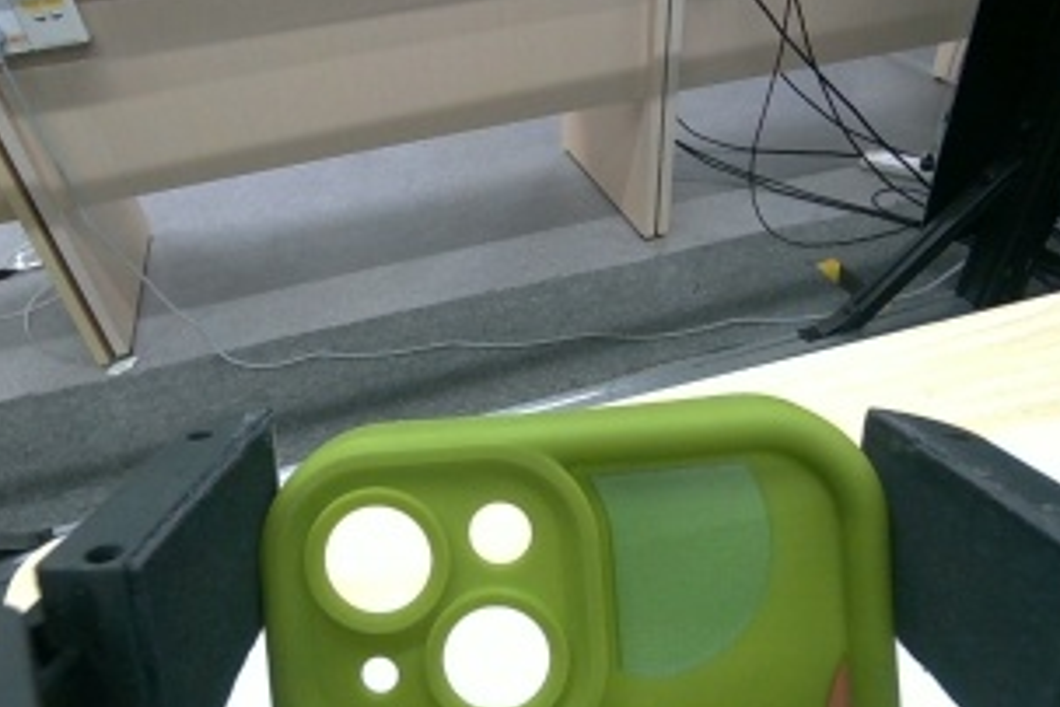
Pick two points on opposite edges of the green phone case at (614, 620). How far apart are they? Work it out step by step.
Real size ~ 7.3 cm
Endpoints: (271, 643), (889, 602)
Apparent size = sqrt((889 - 271)**2 + (643 - 602)**2) = 619 px
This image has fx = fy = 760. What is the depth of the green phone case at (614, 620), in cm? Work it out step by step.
Depth = focal length * real size / apparent size = 760 * 7.3 / 619 = 9.0 cm
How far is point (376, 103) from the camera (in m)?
1.440
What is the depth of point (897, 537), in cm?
9.1
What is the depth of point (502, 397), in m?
1.378
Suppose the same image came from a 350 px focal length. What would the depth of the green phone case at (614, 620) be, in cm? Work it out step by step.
Depth = focal length * real size / apparent size = 350 * 7.3 / 619 = 4.1 cm
